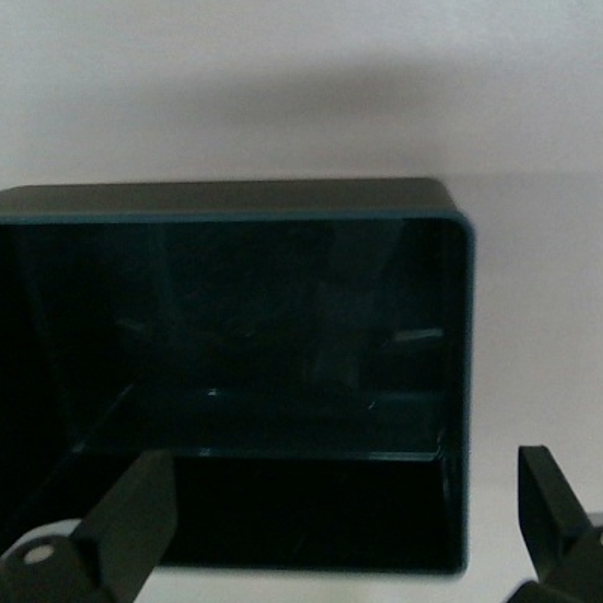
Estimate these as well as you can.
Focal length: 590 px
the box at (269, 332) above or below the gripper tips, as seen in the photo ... above
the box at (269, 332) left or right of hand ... left
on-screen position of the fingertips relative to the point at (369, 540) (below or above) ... above
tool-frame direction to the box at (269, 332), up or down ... down
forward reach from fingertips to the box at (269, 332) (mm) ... 256
